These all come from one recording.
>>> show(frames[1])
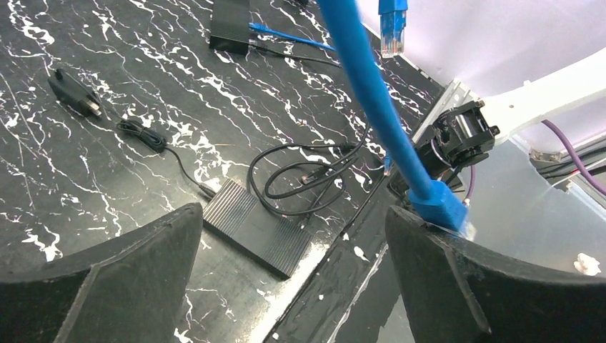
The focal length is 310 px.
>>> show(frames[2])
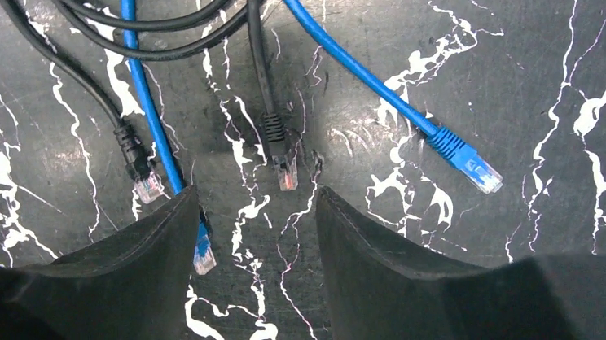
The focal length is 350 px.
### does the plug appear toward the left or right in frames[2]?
right

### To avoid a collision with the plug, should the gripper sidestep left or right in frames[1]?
right

